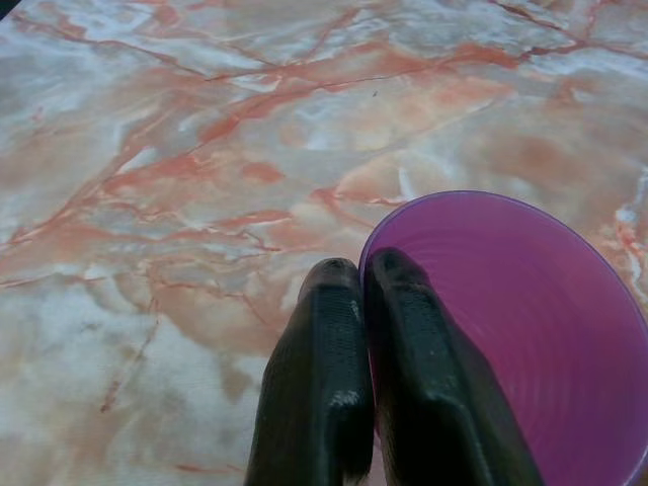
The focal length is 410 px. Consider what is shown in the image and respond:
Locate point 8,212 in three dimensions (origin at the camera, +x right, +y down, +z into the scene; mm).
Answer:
(-184, -19, 235)

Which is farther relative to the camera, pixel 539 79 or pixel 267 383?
pixel 539 79

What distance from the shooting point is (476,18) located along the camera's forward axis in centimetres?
44.1

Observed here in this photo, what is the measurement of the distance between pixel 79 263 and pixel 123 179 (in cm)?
6.6

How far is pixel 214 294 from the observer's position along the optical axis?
20.3 cm

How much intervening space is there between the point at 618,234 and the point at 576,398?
172mm

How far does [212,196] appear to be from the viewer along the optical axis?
0.811 ft

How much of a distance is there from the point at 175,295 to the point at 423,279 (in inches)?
6.05

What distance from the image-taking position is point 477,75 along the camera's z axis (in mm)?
358

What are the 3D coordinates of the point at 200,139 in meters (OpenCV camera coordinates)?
(-0.088, -0.073, 0.284)

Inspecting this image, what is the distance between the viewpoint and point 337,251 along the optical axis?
8.76 inches

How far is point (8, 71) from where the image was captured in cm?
33.7

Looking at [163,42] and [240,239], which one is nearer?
[240,239]

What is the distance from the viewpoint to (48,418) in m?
0.163

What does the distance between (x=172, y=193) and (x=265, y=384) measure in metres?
0.208

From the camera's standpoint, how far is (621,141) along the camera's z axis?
0.301m

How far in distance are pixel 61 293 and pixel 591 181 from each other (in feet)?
1.047

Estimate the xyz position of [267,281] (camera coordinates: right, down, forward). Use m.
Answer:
(-0.031, 0.019, 0.208)

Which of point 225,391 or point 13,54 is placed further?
point 13,54

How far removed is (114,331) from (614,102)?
398 mm

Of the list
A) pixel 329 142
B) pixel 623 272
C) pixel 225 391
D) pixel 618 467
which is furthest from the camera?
pixel 329 142

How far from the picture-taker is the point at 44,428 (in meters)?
0.161

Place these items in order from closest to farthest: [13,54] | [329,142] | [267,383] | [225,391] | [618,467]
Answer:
[267,383], [618,467], [225,391], [329,142], [13,54]
